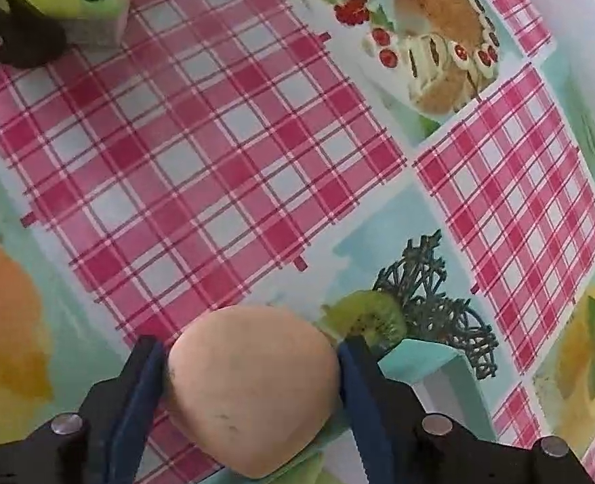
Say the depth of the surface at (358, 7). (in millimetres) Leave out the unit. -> 160
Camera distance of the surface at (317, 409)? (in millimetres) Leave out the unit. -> 104
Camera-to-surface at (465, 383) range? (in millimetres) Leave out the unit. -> 132
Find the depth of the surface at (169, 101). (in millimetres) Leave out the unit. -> 129
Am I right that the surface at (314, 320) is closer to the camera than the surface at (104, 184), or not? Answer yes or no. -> No
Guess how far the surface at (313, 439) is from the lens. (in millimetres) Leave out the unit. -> 108
